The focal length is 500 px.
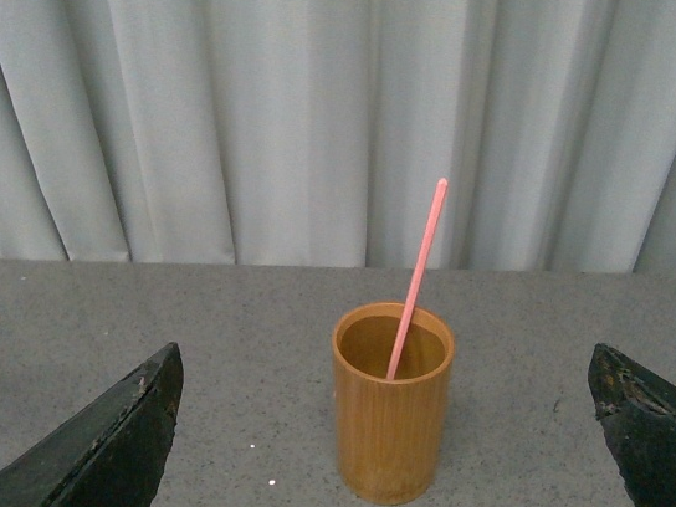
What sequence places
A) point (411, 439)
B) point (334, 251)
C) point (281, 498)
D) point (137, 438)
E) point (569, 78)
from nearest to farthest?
point (137, 438) < point (411, 439) < point (281, 498) < point (569, 78) < point (334, 251)

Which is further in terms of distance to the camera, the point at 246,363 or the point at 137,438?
the point at 246,363

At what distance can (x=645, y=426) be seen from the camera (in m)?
0.084

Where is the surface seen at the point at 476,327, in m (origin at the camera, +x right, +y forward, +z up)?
(0.152, 0.546, -0.081)

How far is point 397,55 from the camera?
0.548 meters

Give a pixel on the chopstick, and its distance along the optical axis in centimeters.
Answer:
(416,276), 35.8 centimeters

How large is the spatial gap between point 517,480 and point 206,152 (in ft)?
1.488

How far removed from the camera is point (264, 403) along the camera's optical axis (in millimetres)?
454

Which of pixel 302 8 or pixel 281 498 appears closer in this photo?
pixel 281 498

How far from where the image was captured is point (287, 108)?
0.552 meters

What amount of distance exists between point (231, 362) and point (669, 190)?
1.894 feet

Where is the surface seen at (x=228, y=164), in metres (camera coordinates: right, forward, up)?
(-0.135, 0.607, 0.109)

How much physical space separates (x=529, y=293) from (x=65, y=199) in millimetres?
576

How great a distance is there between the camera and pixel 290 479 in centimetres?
39.0

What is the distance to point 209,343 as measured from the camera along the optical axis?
522 mm

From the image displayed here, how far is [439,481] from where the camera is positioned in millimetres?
389

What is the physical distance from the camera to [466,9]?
1.595 feet

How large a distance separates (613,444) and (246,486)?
1.141 feet

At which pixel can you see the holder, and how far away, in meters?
(393,433), 0.330 meters
